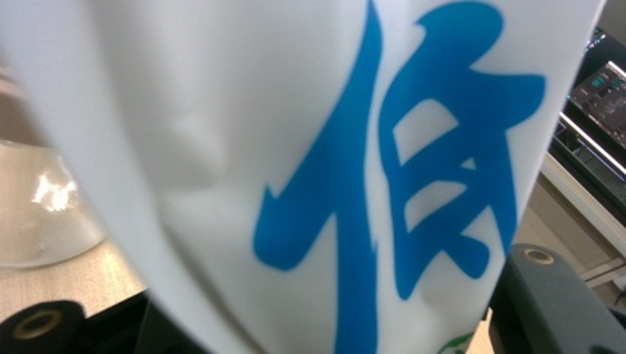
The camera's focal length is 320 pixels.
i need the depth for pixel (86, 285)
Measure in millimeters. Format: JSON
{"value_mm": 142}
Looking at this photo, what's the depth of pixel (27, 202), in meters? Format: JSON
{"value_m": 0.150}
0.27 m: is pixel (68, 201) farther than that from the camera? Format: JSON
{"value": false}
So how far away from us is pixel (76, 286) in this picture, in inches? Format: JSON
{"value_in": 5.5}
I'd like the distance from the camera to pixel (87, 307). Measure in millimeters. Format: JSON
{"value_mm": 137}
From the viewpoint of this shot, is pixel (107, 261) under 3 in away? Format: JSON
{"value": false}
